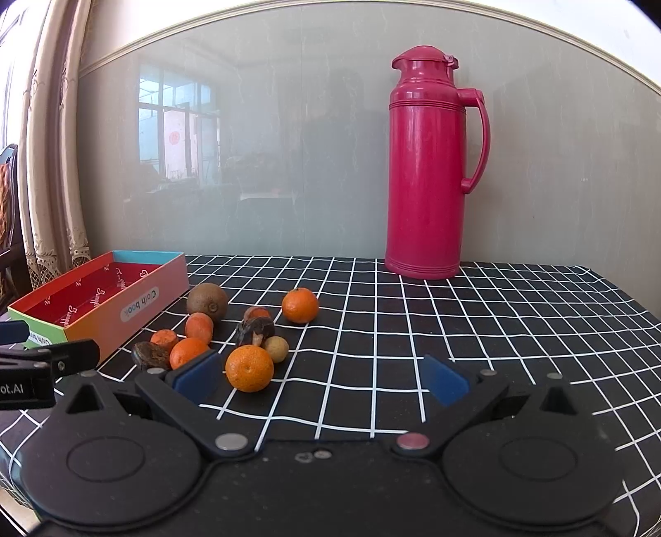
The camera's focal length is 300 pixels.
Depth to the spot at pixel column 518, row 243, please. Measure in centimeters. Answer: 54 centimeters.
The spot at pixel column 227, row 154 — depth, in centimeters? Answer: 56 centimeters.
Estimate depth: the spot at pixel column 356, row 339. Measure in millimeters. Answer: 317 millimeters.
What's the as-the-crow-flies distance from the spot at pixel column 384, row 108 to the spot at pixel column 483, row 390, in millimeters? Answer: 549 millimeters.
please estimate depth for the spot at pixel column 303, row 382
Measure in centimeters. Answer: 25 centimeters.
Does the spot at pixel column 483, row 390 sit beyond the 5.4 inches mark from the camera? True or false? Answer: False.
